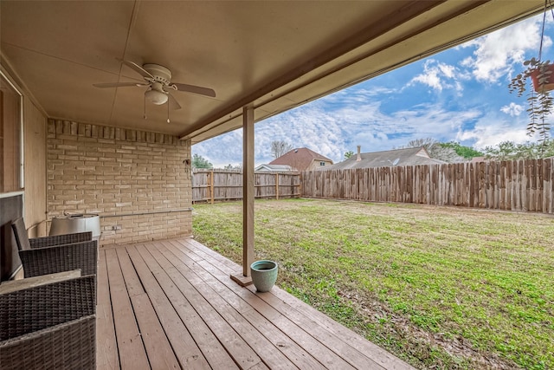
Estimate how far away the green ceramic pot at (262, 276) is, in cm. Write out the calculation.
Edge pixels: (264, 259), (264, 292)
Physical span ≈ 35.0 cm
Span in pixels = 292 - 259 = 33 px
Focal length ≈ 230 px
Distance from the camera = focal length × physical span / span in pixels = 230 × 35.0 / 33 = 243.9 cm
